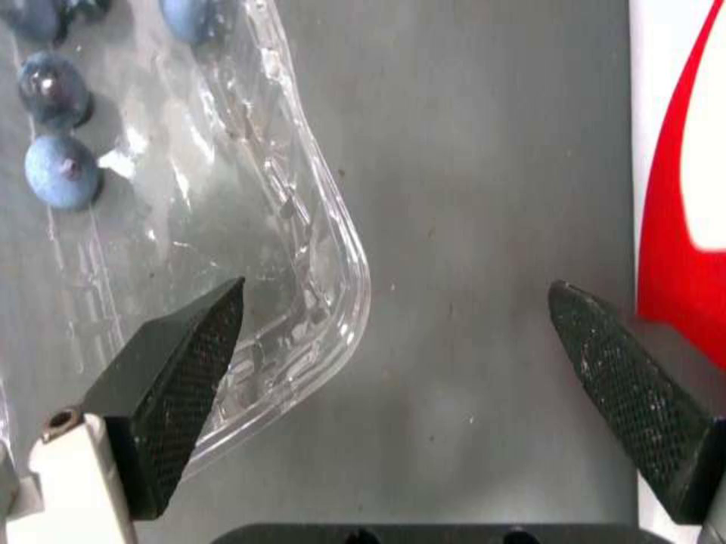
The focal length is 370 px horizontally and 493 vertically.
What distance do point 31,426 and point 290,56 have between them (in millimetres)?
140

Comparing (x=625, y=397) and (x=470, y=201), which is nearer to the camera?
(x=625, y=397)

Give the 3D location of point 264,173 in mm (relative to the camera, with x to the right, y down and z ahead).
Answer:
(-40, -29, 145)

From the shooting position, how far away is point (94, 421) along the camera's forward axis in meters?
0.065

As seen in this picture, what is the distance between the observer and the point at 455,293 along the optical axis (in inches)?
5.41

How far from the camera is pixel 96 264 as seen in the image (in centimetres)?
13.6

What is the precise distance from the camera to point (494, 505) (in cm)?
12.3

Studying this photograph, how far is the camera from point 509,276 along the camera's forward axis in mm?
139

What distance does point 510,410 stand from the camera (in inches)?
5.08

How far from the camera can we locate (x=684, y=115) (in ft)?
0.359

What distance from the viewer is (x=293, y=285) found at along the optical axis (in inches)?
5.38

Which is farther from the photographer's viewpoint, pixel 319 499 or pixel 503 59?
pixel 503 59

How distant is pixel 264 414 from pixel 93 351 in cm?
6.5

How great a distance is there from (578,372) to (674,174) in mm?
56

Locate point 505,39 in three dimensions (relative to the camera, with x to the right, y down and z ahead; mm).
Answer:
(62, -78, 162)

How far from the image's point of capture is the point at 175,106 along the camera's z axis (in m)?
0.147

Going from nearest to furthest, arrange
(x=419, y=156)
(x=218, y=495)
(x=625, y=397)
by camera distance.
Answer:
1. (x=625, y=397)
2. (x=218, y=495)
3. (x=419, y=156)

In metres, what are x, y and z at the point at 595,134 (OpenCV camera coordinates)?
(0.097, -0.044, 0.153)

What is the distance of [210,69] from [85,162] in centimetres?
5.3

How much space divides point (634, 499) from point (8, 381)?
21.8 centimetres

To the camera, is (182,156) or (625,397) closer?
(625,397)

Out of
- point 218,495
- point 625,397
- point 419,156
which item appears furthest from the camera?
point 419,156

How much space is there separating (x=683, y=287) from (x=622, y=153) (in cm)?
6.4
